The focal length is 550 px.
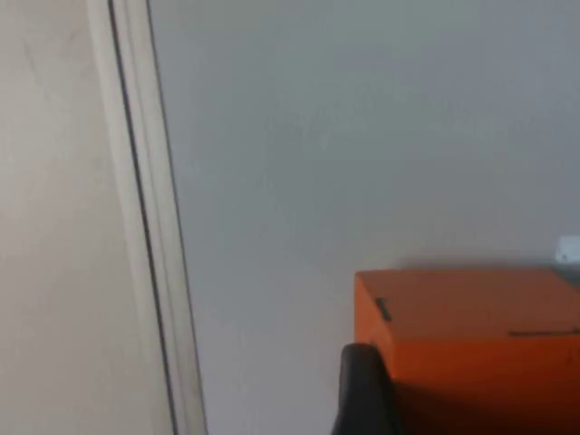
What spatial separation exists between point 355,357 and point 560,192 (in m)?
0.104

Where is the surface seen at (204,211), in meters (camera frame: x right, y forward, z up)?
(-0.029, 0.182, 0.005)

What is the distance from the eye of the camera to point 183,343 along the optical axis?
7.44 inches

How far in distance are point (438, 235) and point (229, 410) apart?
0.303ft

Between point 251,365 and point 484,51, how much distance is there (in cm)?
12.5

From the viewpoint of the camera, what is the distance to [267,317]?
187 millimetres

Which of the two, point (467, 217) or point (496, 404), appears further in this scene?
point (467, 217)

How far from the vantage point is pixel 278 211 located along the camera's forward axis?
0.181 m

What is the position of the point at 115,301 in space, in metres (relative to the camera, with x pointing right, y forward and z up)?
(-0.061, 0.190, -0.025)

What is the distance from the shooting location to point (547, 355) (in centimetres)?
10.5

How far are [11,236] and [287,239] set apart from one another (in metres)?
0.093

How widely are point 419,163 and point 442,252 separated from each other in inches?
1.17

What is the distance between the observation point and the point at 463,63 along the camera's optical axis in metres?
0.170

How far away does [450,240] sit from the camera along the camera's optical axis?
0.585ft

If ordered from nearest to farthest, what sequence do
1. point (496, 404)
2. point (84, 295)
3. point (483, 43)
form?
point (496, 404), point (483, 43), point (84, 295)

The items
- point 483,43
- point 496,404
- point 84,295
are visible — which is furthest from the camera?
point 84,295

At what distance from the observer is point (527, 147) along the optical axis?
17.2 cm

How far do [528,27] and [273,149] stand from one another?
0.278 ft

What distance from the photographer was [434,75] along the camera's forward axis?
17.0cm

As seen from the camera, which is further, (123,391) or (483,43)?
(123,391)

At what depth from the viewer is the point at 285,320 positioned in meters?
0.187

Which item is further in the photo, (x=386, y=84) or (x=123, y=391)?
(x=123, y=391)

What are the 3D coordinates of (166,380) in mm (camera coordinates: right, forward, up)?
(-44, 194, -53)
